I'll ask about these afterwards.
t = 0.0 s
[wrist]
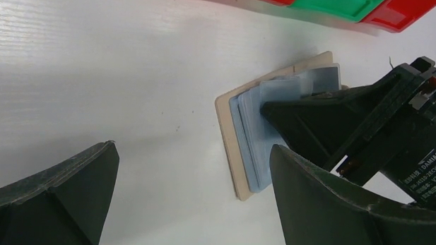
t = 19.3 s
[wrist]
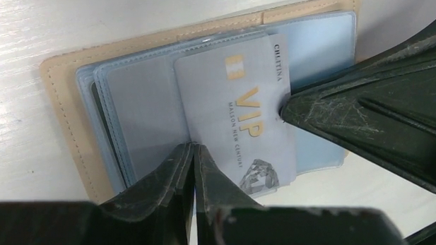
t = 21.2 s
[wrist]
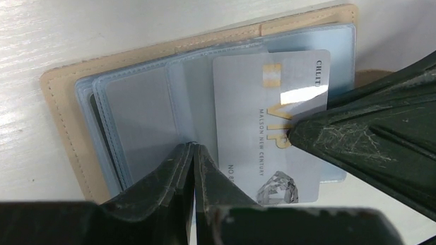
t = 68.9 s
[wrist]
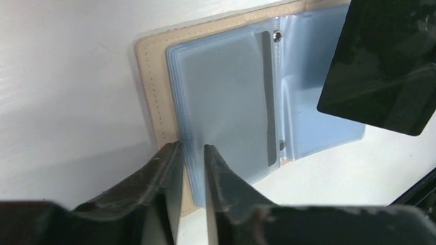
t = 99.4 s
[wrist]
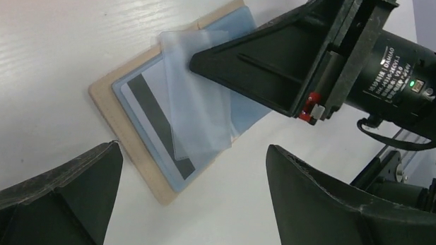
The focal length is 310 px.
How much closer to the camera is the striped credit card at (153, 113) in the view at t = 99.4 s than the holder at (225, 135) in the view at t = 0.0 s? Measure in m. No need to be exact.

0.05 m.

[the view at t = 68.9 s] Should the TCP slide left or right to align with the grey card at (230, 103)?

Right.

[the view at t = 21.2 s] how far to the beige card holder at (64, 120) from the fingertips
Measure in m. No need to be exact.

0.06 m.

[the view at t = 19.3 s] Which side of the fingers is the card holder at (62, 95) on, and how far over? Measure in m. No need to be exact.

0.05 m left.

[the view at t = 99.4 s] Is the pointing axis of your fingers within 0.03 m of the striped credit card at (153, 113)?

No.

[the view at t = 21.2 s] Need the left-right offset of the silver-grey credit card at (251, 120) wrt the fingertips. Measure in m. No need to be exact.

0.03 m right.

